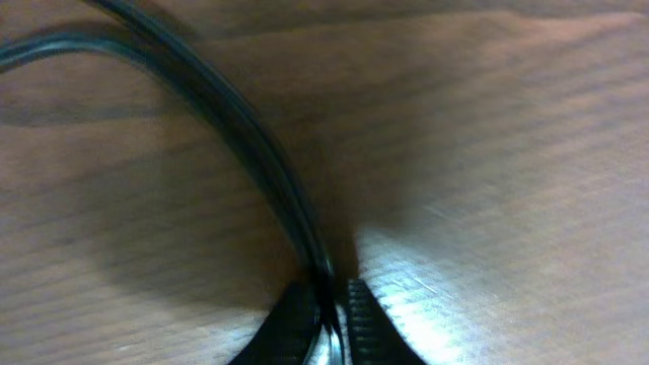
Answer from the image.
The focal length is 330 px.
From the camera, how far is point (557, 305), in mm? Just the number. 102
From the camera, how far is point (166, 162), in mm? Just the number. 86
From the camera, how far is point (533, 224), in mm? Just the number. 96
From the camera, how far is point (504, 186), in mm? Just the number. 92
From the camera, how far is point (587, 271), in mm? Just the number. 100
From the camera, how far is point (243, 332), in mm? Just the number. 98
Camera distance of point (615, 232), in mm? Just the number. 97
If I drew a straight line from point (243, 332) to point (615, 232), how long would it be, in mm? Just the number. 115
